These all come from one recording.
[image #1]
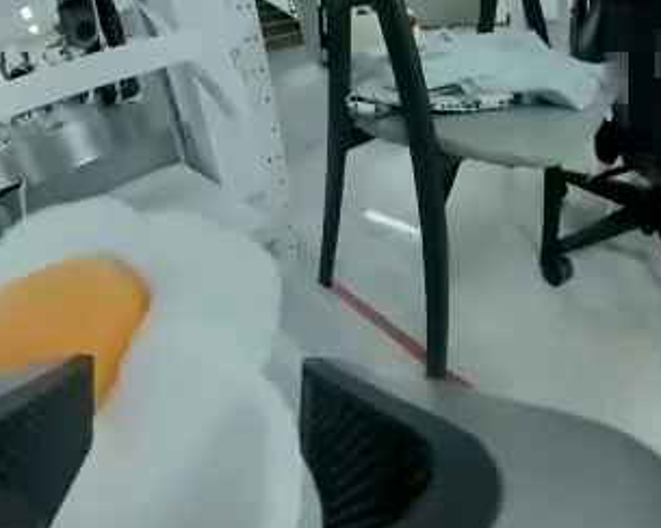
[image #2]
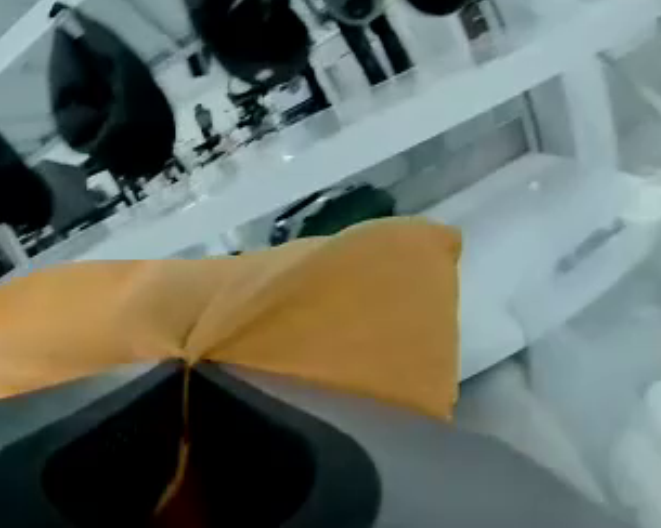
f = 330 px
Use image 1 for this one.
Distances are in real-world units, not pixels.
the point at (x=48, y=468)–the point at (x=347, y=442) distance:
7.5 centimeters
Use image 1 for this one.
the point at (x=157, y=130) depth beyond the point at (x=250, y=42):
48.3 centimeters
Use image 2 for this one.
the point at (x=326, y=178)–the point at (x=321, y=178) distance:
0.6 centimeters
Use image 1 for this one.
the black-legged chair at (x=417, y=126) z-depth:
37.4 centimeters
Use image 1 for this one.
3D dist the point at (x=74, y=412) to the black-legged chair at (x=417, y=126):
40.1 centimeters
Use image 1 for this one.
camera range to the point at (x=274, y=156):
63.7 centimeters
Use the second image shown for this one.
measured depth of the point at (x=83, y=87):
25.7 centimeters
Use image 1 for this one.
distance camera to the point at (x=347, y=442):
8.3 centimeters
